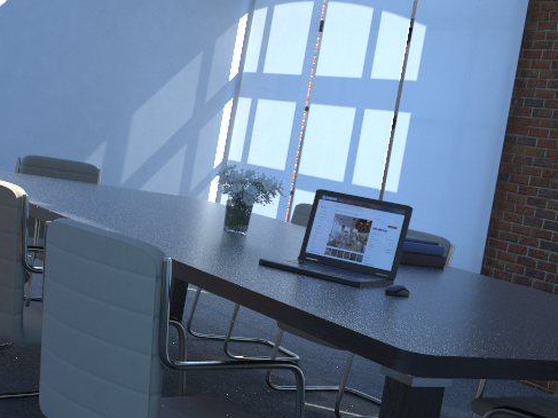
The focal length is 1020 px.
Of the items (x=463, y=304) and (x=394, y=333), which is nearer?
(x=394, y=333)

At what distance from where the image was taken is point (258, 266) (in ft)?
11.2

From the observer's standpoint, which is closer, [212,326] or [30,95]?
[212,326]

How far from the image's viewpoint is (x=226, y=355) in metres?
5.92

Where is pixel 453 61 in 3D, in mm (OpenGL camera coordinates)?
(1277, 1085, -7350)

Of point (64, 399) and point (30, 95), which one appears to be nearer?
point (64, 399)

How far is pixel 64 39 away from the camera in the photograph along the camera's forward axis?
9.13 metres

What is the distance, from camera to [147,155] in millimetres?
9682

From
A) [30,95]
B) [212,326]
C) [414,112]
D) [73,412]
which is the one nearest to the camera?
[73,412]

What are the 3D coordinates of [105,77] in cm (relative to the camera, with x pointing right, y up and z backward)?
(-156, 120, -937)

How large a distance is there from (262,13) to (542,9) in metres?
3.64

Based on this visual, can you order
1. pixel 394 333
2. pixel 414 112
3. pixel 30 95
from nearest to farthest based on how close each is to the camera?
pixel 394 333 < pixel 414 112 < pixel 30 95

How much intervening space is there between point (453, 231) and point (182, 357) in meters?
4.22

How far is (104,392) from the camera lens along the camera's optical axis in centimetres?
260

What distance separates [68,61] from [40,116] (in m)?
0.54

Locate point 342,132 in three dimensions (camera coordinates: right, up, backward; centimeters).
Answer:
(53, 64, -844)

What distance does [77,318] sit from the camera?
2672mm

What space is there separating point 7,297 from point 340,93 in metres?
5.19

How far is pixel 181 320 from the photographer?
6786 millimetres

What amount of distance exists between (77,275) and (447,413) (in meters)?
3.14

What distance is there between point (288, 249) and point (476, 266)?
298 centimetres

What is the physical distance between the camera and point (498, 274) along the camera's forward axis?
6812mm

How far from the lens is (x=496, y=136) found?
6.88 metres
